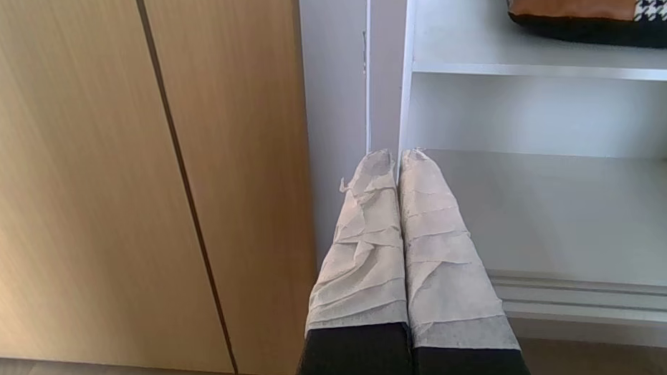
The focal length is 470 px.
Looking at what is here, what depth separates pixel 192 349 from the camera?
2.942ft

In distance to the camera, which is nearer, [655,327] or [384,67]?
[384,67]

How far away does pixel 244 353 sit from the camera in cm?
89.0

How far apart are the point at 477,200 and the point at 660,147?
56.2 centimetres

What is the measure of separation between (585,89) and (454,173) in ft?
1.28

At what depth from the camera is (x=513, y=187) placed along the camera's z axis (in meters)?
1.25

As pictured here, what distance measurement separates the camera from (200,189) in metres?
0.65

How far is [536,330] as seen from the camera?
0.96 m

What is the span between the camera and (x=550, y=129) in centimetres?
130.6

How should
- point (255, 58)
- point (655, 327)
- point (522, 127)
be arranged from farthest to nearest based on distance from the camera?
1. point (522, 127)
2. point (655, 327)
3. point (255, 58)

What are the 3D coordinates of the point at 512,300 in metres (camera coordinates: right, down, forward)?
(0.372, 0.237, 0.965)

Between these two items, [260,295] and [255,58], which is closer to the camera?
[255,58]

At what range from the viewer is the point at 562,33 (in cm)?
78.3

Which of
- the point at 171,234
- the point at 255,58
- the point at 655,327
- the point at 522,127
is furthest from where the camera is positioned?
the point at 522,127

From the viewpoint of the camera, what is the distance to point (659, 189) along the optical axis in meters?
1.20

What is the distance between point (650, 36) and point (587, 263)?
50.4 centimetres

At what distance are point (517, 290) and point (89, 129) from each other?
85.0 cm

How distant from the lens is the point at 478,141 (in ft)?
4.48

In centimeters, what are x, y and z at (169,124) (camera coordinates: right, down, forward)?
(-20.4, -7.9, 59.1)

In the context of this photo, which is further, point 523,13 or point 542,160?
point 542,160

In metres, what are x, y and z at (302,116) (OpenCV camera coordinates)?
(-0.038, -0.087, 0.576)

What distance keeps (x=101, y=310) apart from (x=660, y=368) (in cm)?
106.7

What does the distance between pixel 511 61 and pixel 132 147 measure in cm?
59.7
